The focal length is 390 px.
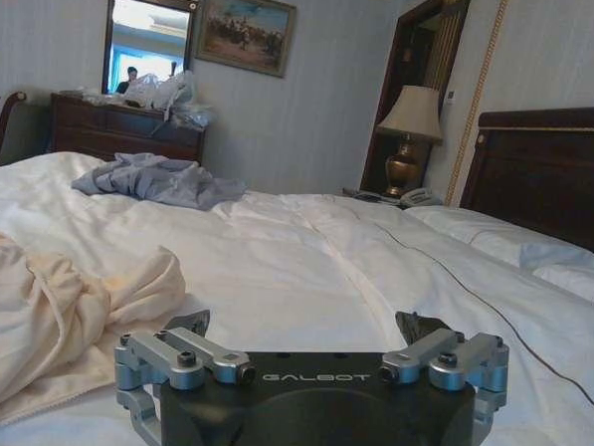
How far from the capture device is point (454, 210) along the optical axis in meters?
1.926

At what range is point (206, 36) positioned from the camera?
3.425 meters

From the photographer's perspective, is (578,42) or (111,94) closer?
(578,42)

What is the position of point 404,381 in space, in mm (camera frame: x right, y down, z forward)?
(35, 52, 128)

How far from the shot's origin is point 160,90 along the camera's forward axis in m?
3.132

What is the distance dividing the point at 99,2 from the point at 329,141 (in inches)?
91.39

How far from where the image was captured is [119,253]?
2.458 feet

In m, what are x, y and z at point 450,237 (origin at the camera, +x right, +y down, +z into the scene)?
(0.444, 0.043, 1.147)

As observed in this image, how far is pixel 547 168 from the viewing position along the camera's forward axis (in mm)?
1710

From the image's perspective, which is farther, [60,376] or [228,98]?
[228,98]

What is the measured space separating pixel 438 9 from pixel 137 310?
337.9 centimetres

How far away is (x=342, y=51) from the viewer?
3.669 meters

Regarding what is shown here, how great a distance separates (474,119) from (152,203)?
1.977 m

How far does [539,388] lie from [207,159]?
3.502 m

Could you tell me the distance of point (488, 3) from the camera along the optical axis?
2380 mm

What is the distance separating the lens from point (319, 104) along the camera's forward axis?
374.8cm

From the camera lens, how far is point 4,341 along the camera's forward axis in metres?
0.356

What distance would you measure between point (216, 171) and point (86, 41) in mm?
1542

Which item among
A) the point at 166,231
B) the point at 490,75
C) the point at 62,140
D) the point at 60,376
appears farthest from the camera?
the point at 62,140

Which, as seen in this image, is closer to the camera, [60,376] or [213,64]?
[60,376]

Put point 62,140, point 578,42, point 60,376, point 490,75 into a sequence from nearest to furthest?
1. point 60,376
2. point 578,42
3. point 490,75
4. point 62,140

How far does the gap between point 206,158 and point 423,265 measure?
3.151 metres

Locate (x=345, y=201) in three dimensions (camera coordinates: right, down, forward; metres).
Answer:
(0.203, -0.089, 1.654)
